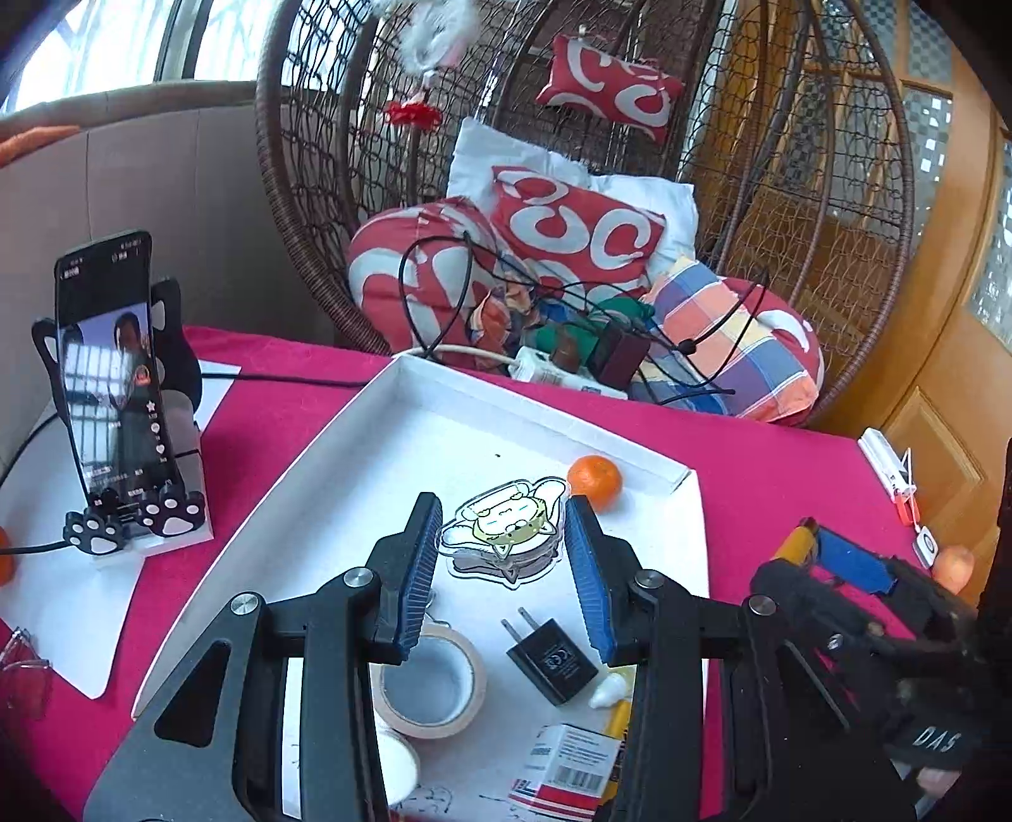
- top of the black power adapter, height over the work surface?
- 0.9 inches
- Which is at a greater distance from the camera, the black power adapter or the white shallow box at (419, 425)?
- The white shallow box
